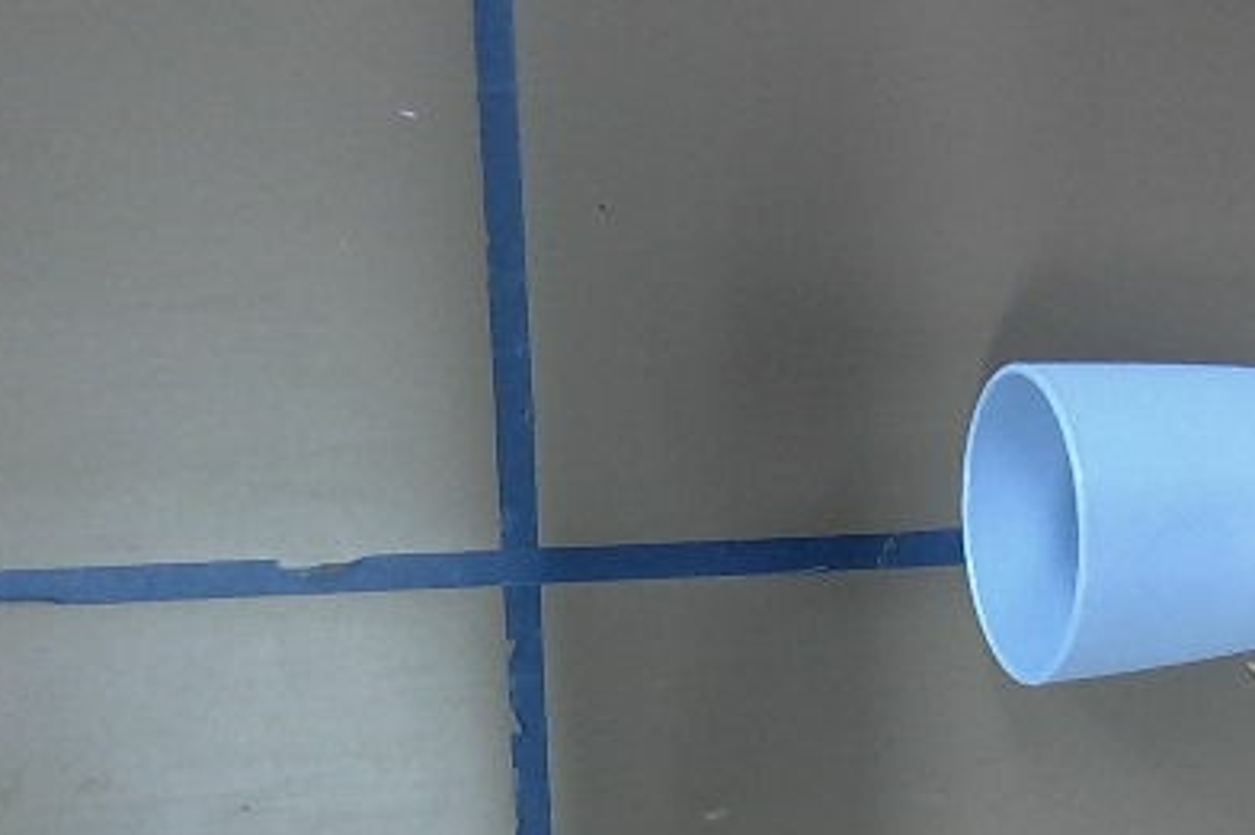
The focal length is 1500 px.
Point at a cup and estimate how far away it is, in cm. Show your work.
Location: (1163, 513)
Edge pixels: (1218, 366), (1218, 654)
Apparent span = 654 - 366 = 288 px
Physical span: about 6.9 cm
Depth = focal length * physical span / apparent span = 1500 * 6.9 / 288 = 35.9 cm
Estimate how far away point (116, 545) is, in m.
0.389
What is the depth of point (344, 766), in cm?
40.8
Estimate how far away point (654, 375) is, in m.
0.389
